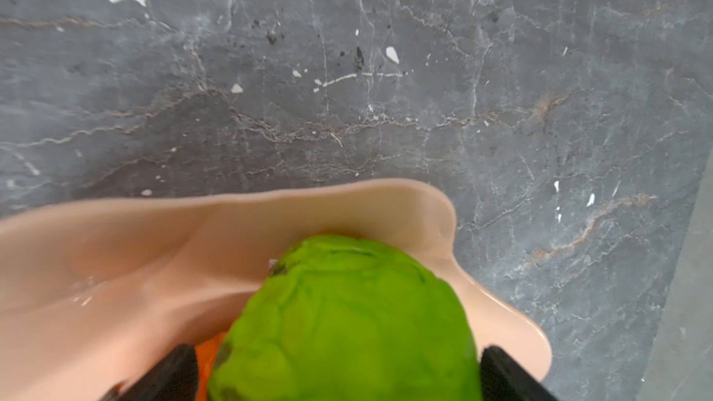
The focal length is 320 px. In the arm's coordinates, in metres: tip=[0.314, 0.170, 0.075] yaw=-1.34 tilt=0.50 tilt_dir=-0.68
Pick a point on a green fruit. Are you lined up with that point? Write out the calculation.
Green fruit: at (317, 344)
Where the gripper would land: (280, 263)
Error right in the picture ≈ -0.012 m, after correcting for the viewing angle (in raw pixels, the point is right of the landing spot)
Error up in the picture ≈ 0.021 m, after correcting for the viewing angle (in raw pixels, the point is below the landing spot)
Picture right, in the arm's axes = (cos(yaw), sin(yaw)) = (cos(-1.34), sin(-1.34)) = (0.229, -0.973)
Picture up, in the arm's axes = (-sin(yaw), cos(yaw)) = (0.973, 0.229)
Move = error right * picture right + error up * picture up = -0.012 * (0.229, -0.973) + 0.021 * (0.973, 0.229) = (0.018, 0.016) m
Target = tip + move = (0.314, 0.170) + (0.018, 0.016) = (0.332, 0.186) m
Length of the move = sqrt(0.018^2 + 0.016^2) = 0.024 m
Lined up (within 0.02 m)? 0.024 >= 0.02, so no
